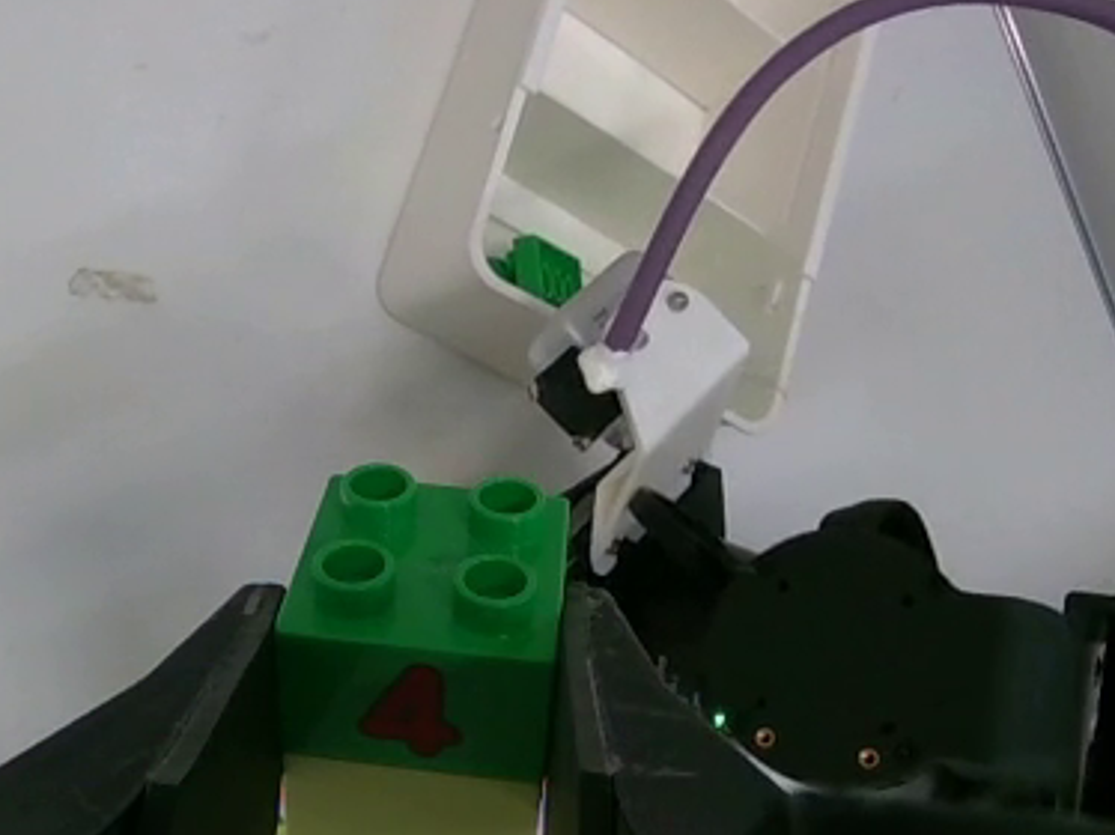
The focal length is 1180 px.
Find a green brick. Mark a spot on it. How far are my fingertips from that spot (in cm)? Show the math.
Where the fingertips would meet: at (387, 618), depth ≈ 14.9 cm
Green brick: at (418, 627), depth ≈ 13.1 cm
Forward = object depth − fingertip depth = 13.1 − 14.9 = -1.8 cm
Right of the fingertips ≈ 0.4 cm
Down from the fingertips ≈ -0.1 cm
Straight-line distance = √(forward² + right² + down²) = √((-1.8)² + 0.4² + (-0.1)²) = 1.8 cm
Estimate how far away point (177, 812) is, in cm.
8.5
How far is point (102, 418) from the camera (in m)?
0.41
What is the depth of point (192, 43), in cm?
43.3
